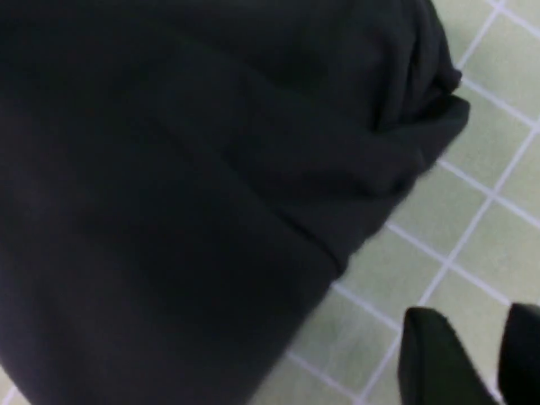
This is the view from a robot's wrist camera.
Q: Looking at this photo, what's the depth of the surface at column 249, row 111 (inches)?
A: about 9.4 inches
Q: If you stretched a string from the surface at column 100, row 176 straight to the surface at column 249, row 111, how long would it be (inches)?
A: about 2.9 inches
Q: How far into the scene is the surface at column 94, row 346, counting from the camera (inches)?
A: about 9.0 inches
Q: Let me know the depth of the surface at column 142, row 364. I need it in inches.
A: about 9.1 inches
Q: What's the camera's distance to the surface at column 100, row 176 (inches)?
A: about 9.1 inches
